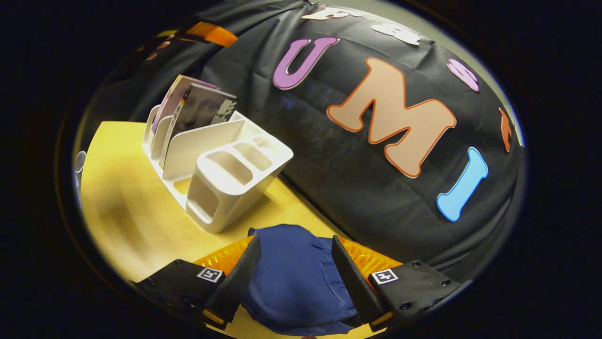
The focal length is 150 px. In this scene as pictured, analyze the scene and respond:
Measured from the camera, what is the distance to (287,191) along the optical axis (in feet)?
1.871

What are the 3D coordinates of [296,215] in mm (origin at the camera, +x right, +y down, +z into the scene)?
(-18, 157, 486)

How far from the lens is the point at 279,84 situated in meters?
0.471

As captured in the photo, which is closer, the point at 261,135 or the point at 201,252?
the point at 201,252

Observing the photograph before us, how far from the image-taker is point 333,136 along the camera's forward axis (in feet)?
1.518

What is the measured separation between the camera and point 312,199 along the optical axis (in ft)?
1.903

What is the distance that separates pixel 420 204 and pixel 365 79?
1.614ft

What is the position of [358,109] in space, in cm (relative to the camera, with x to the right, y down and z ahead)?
(17.4, -22.3, 39.5)

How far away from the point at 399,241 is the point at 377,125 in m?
0.479

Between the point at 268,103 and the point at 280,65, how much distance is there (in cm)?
20.1

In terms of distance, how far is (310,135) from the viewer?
0.498m

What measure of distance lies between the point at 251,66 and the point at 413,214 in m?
0.960

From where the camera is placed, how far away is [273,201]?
47.7 centimetres

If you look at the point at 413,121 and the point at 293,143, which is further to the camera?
the point at 293,143

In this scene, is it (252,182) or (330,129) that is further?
(330,129)

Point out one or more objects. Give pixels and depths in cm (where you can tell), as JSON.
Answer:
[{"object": "yellow table", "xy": [127, 207]}, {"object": "white bookshelf", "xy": [225, 165], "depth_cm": 26.2}, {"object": "blue schoolbag", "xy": [296, 282]}]

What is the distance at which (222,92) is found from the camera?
0.853 ft

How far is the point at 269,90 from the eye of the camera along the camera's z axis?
0.510 meters
